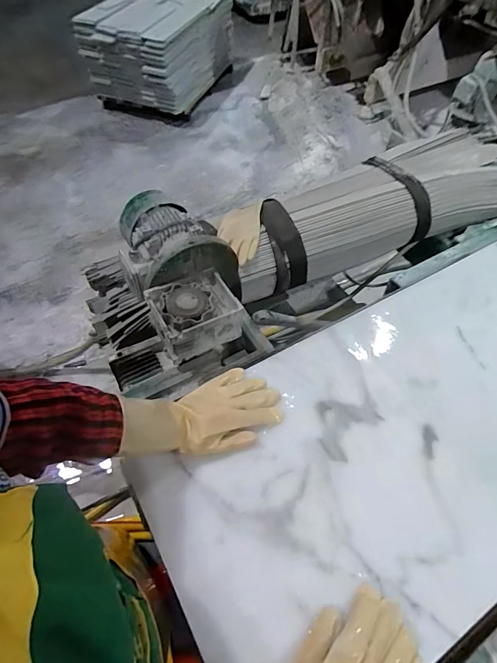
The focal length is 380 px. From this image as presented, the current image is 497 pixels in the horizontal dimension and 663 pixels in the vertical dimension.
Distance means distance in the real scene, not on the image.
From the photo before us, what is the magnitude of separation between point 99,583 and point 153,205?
0.677m

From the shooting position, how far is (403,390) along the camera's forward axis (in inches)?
25.90

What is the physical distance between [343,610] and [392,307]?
19.74 inches

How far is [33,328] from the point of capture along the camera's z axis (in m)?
1.575

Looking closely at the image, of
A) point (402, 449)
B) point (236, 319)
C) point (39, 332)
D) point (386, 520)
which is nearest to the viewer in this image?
point (386, 520)

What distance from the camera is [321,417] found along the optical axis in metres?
0.630

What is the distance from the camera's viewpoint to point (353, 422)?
62.5 cm

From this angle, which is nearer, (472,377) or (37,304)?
(472,377)

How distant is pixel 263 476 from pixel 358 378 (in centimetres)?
23.5

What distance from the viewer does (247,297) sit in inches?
39.14

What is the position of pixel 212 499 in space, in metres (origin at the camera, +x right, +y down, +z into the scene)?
(-0.052, 0.244, 0.553)

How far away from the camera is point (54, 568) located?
0.864 feet

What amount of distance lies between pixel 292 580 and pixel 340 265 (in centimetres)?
78.7

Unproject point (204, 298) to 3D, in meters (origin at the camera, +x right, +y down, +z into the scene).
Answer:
(-0.078, -0.059, 0.681)

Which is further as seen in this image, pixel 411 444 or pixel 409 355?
pixel 409 355

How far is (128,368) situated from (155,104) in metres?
2.312

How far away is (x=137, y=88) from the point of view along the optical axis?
2352 mm

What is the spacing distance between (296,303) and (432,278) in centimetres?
50.9

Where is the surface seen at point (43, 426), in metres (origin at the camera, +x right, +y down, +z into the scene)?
(-0.195, 0.090, 0.362)

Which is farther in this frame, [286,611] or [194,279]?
[194,279]

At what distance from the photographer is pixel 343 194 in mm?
1037

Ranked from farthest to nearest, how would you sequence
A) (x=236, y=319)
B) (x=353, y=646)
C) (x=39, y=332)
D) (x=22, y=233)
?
(x=22, y=233) → (x=39, y=332) → (x=236, y=319) → (x=353, y=646)

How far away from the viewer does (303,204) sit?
1.022 meters
